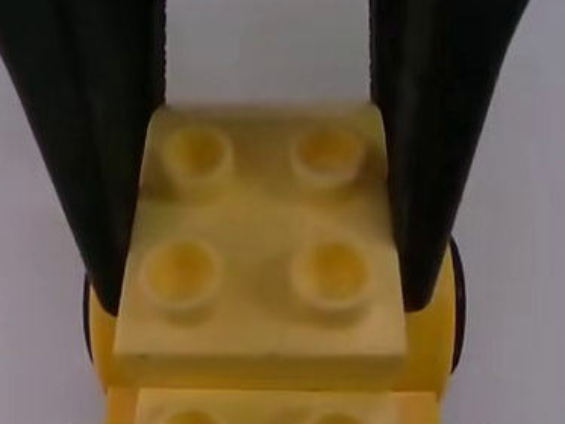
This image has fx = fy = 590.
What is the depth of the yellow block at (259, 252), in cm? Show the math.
Actual size ≈ 3.6 cm
Edges: (259, 111), (259, 388)
Size in the image = 388 − 111 = 277 px
Depth = focal length × actual size ÷ size in the image = 590 × 3.6 ÷ 277 = 7.7 cm
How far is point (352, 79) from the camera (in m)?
0.153
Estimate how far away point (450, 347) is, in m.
0.084
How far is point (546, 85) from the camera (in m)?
0.150
